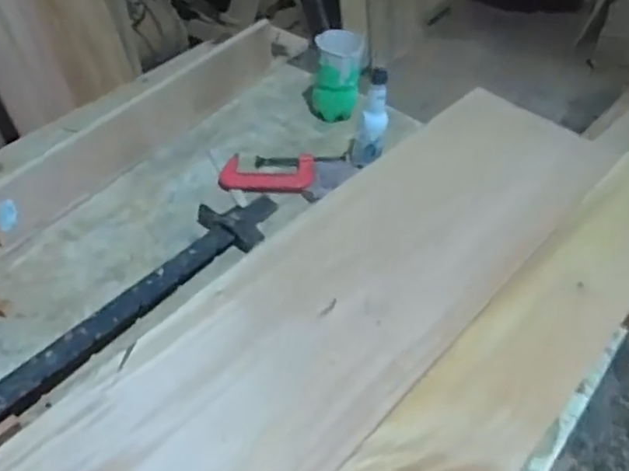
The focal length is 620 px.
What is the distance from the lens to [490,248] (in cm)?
93.3

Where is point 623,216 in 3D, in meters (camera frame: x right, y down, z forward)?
(0.494, -0.030, 1.007)

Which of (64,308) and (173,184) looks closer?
(64,308)

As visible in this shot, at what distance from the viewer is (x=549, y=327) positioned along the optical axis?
869 millimetres

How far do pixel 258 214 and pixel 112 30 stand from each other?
53.80 inches

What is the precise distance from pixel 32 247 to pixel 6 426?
0.309 meters

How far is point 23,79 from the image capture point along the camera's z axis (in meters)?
1.859

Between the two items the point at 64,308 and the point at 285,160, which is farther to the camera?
the point at 285,160

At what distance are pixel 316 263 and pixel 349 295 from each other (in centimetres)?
7.0

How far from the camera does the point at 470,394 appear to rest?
775 mm

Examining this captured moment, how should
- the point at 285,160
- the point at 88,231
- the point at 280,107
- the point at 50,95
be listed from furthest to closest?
the point at 50,95
the point at 280,107
the point at 285,160
the point at 88,231

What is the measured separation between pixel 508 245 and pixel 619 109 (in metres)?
2.050

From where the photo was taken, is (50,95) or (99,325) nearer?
(99,325)

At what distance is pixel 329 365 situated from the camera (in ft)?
2.670

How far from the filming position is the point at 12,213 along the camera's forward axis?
3.176ft

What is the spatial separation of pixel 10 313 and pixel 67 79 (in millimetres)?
1310

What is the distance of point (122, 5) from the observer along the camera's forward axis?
210.8 cm

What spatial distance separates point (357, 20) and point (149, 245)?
1.906 m

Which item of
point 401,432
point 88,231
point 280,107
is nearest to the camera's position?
point 401,432

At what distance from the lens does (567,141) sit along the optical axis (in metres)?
1.168

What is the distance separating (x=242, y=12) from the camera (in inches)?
97.03

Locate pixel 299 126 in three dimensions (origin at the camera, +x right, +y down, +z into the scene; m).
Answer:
(-0.031, -0.228, 1.297)

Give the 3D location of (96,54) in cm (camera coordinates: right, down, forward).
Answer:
(-73.4, -60.7, 206.7)
